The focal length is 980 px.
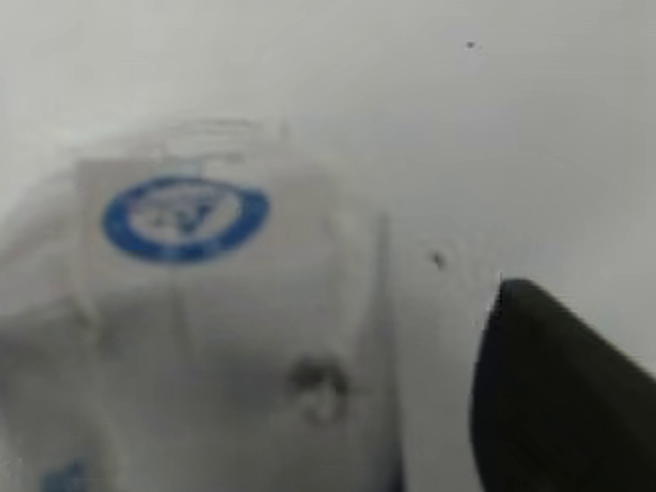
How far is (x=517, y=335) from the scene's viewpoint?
0.109 meters

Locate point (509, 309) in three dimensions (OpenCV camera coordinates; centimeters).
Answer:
(2.0, 0.7, 11.4)

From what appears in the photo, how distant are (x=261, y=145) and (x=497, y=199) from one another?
0.144ft

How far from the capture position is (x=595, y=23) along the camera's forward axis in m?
0.174

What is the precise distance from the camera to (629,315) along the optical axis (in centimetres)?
18.8

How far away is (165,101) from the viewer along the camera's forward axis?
0.544ft

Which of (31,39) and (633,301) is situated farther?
(633,301)

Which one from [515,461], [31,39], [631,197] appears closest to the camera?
[515,461]

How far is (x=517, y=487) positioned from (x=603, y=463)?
0.023m

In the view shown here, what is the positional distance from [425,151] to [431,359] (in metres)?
0.038

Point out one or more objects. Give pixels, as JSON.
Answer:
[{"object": "milk", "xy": [207, 383]}]

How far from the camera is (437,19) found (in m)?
0.170

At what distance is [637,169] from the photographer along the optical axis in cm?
18.2

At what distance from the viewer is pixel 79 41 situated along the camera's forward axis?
6.38 inches

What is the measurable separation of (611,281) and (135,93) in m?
0.093

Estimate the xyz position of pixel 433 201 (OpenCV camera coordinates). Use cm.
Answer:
(1.9, -0.8, 17.7)

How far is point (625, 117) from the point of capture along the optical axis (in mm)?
179
